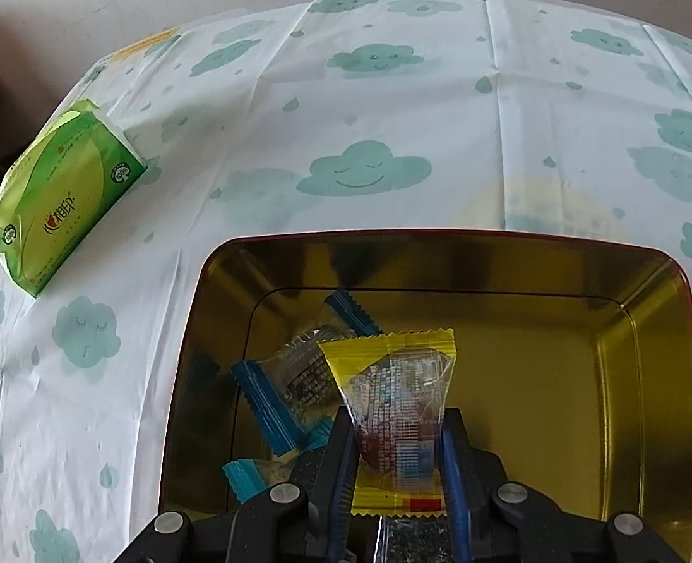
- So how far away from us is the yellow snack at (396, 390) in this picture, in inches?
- It's roughly 4.2 inches from the lens.
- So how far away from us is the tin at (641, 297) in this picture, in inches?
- It's roughly 4.8 inches from the lens.
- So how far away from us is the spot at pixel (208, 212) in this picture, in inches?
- It's roughly 8.6 inches from the lens.
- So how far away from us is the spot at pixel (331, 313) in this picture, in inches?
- It's roughly 6.3 inches from the lens.
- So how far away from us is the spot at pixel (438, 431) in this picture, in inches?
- It's roughly 3.9 inches from the lens.
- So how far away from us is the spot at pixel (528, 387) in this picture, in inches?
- It's roughly 5.6 inches from the lens.
